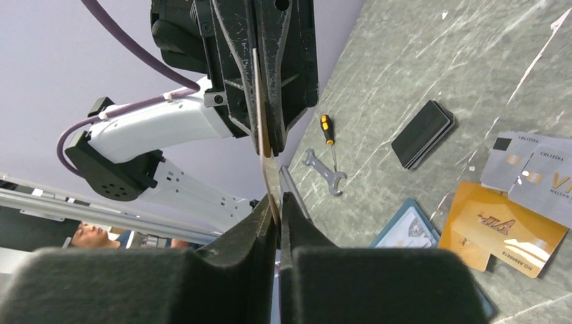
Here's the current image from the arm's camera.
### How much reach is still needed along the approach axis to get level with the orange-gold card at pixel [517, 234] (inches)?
That'd be 1.4 in.

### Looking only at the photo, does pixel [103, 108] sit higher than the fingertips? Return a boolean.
True.

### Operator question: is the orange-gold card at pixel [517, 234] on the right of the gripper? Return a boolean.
true

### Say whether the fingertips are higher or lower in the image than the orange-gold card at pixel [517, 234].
In the image, the fingertips appear higher than the orange-gold card at pixel [517, 234].

